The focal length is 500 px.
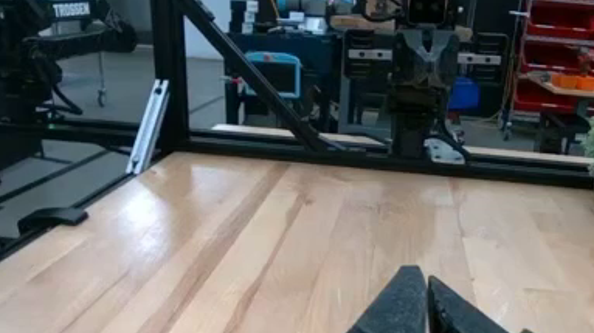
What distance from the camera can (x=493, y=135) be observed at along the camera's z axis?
3.498 meters

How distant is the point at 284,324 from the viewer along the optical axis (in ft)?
1.252

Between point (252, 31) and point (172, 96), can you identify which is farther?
point (252, 31)

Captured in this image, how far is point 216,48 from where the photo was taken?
741mm

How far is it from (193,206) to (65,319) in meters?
0.223

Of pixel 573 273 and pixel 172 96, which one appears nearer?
pixel 573 273

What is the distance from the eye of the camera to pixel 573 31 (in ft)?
11.345

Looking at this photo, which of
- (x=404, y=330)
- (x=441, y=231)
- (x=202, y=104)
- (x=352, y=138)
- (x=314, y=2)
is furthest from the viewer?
(x=202, y=104)

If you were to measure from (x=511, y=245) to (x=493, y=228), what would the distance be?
0.146ft

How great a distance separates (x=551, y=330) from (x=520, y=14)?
12.895 feet

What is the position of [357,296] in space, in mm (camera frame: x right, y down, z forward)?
(52, 110, 418)

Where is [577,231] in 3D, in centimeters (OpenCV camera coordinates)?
(32.6, 7.5, 54.2)

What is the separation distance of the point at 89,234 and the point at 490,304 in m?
0.390

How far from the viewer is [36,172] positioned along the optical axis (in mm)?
3260

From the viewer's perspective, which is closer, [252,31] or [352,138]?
[352,138]

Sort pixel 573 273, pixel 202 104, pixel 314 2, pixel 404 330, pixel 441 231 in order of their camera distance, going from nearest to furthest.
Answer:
pixel 404 330 < pixel 573 273 < pixel 441 231 < pixel 314 2 < pixel 202 104

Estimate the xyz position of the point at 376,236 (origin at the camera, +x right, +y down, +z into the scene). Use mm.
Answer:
(86, 75, 529)

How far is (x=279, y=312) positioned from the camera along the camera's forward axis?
15.65 inches

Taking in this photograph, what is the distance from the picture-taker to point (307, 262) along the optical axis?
0.474 metres

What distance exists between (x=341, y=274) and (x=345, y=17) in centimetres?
234.0

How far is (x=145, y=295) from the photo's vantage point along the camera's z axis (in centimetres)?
42.4

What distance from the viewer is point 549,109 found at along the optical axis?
2884 millimetres

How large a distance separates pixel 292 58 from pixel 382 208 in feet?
7.218
